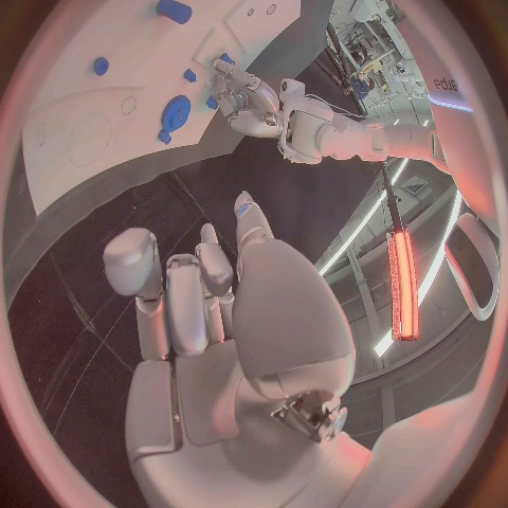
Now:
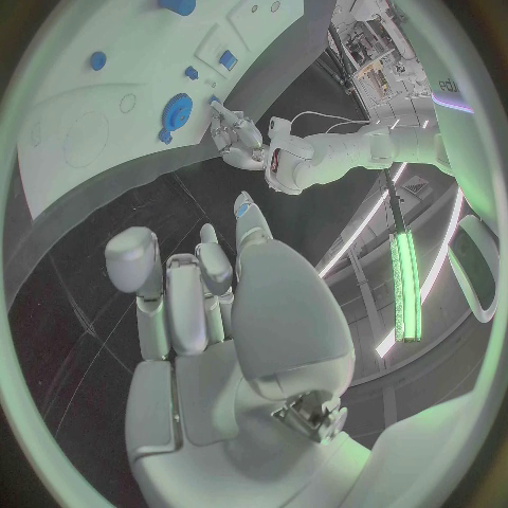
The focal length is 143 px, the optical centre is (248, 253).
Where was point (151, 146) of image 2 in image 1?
[151, 146]
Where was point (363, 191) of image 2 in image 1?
[362, 190]
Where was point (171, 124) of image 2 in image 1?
[171, 125]
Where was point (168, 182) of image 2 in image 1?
[168, 181]
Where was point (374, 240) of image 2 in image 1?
[373, 240]
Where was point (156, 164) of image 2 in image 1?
[155, 164]
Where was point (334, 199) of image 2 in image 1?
[333, 199]
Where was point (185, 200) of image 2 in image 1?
[185, 199]
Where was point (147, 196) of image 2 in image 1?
[147, 195]
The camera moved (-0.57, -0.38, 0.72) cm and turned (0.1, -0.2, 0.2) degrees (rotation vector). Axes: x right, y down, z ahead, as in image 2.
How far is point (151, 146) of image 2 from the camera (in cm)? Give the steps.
Same point in image 1: (151, 146)
Lens distortion: too large to triangulate
Depth by eye ~ 20.8 cm
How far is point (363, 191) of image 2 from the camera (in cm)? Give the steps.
Same point in image 1: (362, 190)
Lens distortion: too large to triangulate
Depth by eye ~ 116.3 cm
